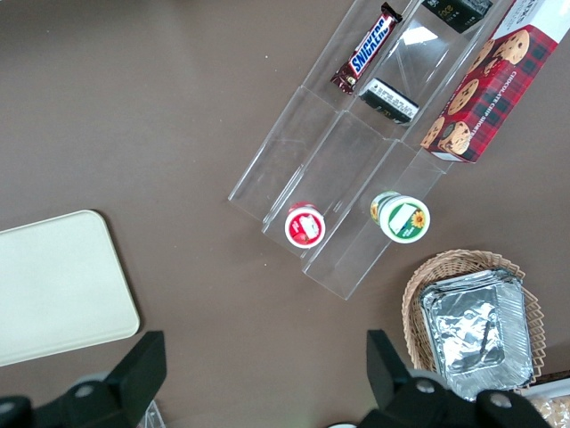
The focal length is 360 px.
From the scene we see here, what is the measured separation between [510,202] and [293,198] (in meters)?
0.365

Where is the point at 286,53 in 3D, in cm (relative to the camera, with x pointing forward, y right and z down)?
(56.2, -0.7, -25.1)

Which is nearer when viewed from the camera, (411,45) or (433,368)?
(411,45)

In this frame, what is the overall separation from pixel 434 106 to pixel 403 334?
403 millimetres

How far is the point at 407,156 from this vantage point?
0.468 meters

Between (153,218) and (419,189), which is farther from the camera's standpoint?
(153,218)

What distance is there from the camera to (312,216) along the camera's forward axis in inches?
16.59

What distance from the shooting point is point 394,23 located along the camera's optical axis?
0.468m

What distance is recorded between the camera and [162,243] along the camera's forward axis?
622 millimetres

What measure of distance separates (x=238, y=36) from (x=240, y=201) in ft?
0.860

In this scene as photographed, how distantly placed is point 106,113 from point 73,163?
0.103m

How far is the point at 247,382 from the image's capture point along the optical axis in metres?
0.664

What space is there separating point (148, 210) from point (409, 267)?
46.6 cm

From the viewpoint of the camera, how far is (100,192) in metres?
0.606

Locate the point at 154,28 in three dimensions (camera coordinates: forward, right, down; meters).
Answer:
(0.560, -0.214, -0.287)

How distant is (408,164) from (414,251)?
0.206 m

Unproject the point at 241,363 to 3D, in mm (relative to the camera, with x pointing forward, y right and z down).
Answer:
(657, -90, 282)

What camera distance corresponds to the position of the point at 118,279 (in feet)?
2.076

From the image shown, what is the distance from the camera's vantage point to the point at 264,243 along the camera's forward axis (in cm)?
61.8

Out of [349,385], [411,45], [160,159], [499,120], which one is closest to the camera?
[499,120]

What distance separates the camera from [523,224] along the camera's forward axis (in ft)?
1.985

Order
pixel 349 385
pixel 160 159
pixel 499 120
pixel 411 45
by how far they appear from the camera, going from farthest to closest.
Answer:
pixel 349 385
pixel 160 159
pixel 411 45
pixel 499 120
